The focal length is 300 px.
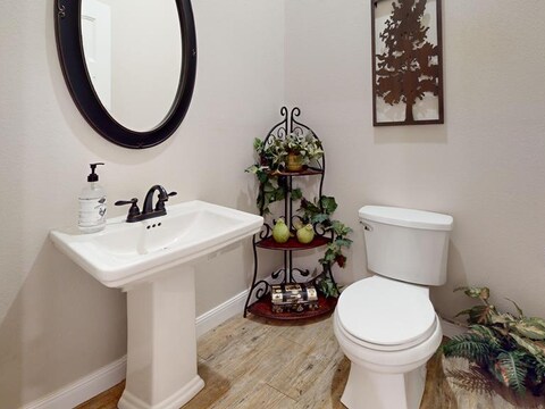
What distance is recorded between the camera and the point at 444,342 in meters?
1.58

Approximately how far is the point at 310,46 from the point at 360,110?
24.2 inches

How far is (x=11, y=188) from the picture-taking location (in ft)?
3.61

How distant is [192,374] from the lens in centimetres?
135

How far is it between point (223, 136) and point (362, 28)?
1096 mm

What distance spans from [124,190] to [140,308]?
0.52 meters

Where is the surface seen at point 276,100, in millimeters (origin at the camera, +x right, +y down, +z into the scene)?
(37, -754, 2170)

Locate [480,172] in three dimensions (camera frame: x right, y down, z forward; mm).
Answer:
(1081, -167, 1482)

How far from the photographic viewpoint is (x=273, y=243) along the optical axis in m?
1.94

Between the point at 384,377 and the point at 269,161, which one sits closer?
the point at 384,377

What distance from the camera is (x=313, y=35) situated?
2.04 metres

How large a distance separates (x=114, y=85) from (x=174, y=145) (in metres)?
0.36

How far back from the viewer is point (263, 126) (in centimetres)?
209

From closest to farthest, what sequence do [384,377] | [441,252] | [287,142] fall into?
[384,377], [441,252], [287,142]

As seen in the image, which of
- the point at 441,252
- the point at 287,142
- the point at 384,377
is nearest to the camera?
the point at 384,377

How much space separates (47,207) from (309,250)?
1561 millimetres

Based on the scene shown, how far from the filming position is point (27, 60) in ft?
3.60

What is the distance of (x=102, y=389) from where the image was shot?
138 centimetres

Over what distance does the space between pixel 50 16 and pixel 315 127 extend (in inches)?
57.6

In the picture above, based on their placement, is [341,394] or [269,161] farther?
[269,161]

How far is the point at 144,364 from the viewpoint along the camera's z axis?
1230mm

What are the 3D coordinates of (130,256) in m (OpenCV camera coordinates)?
(-0.57, 0.21, 1.24)

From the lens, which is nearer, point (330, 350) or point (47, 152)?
point (47, 152)
